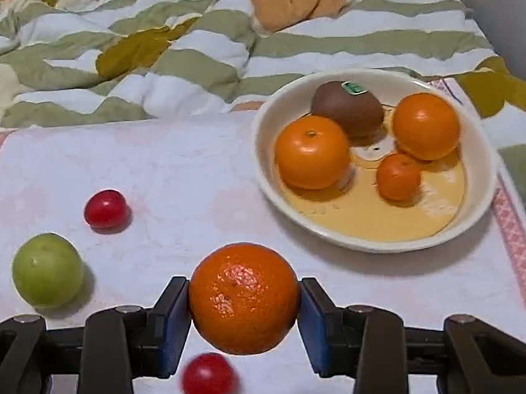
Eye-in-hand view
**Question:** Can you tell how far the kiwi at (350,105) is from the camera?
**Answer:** 37.6 cm

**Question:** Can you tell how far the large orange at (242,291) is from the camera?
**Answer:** 12.6 cm

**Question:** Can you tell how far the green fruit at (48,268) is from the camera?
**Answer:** 28.6 cm

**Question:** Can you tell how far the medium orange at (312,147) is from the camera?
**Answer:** 33.8 cm

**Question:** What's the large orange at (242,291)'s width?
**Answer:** 3.1 cm

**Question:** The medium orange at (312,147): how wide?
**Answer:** 5.6 cm

